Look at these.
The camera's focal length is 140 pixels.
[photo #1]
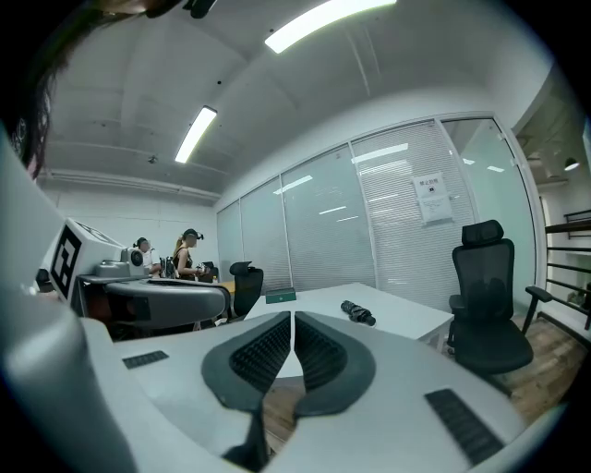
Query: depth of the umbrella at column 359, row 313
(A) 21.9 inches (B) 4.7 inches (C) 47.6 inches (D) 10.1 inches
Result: (A)
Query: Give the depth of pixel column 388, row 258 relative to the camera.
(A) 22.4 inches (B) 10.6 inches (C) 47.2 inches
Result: (C)
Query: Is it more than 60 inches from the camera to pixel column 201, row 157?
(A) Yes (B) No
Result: (A)
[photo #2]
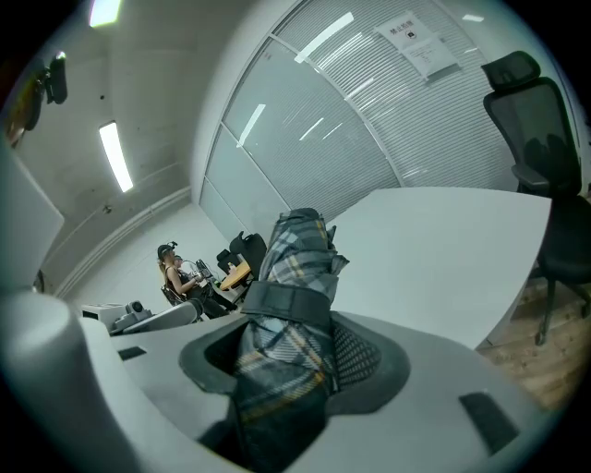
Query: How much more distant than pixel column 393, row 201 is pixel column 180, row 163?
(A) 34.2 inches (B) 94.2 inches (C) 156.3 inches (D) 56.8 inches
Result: (D)
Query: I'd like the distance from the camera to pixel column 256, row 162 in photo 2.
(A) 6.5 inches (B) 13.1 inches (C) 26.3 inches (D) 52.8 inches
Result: (D)
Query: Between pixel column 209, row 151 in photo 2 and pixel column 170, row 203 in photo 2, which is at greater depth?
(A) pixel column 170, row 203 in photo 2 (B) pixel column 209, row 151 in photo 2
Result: (A)
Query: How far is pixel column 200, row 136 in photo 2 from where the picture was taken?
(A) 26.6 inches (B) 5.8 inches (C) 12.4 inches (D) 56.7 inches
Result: (D)
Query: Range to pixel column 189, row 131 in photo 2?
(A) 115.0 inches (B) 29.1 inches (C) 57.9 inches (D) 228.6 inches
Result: (C)
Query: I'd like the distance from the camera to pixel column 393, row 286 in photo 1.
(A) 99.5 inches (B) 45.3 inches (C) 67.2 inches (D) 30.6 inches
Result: (B)
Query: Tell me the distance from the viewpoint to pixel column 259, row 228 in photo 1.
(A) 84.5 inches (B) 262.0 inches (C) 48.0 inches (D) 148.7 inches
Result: (A)
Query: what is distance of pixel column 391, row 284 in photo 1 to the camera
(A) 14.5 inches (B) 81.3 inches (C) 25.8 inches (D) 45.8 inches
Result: (D)
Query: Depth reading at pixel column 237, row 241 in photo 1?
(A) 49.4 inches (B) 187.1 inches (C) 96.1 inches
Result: (C)
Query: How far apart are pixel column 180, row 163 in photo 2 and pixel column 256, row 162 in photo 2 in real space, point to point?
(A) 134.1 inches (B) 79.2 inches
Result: (B)
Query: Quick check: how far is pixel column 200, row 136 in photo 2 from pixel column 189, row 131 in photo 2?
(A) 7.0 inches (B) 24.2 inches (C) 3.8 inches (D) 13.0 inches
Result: (D)
